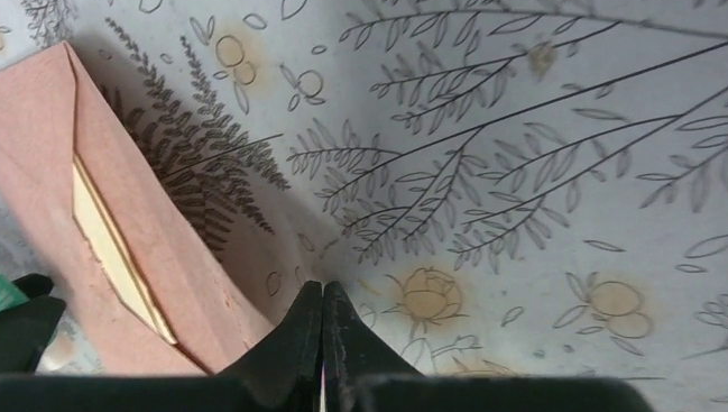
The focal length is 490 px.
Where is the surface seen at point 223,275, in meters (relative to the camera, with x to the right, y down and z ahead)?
(-0.050, 0.025, 0.170)

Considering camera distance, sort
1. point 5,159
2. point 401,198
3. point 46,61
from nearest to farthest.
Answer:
point 401,198 < point 46,61 < point 5,159

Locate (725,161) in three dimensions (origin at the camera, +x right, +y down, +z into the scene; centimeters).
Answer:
(6.3, -0.8, 9.0)

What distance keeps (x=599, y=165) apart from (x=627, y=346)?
46mm

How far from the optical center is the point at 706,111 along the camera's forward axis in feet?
0.288

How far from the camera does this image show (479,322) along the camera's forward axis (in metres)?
0.131

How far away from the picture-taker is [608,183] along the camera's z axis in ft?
0.330

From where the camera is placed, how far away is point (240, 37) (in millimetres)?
120

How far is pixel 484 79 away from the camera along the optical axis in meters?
0.101

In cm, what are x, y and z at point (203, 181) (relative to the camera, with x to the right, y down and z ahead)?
(-5.2, -0.8, 15.3)

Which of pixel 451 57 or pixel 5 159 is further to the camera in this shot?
pixel 5 159

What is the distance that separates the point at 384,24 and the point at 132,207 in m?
0.121

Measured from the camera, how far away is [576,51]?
9.1 cm

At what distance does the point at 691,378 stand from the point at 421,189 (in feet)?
0.244

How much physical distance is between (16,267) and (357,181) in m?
0.239

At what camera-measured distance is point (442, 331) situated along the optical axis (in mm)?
139

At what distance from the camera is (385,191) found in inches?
4.90

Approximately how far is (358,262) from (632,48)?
0.271 ft

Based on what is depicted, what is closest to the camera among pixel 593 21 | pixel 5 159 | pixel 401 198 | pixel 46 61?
pixel 593 21

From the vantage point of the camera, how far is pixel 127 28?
0.135 m

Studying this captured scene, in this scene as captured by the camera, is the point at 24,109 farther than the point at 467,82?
Yes

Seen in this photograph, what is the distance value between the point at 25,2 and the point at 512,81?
151 mm

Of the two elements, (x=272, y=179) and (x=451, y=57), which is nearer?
(x=451, y=57)
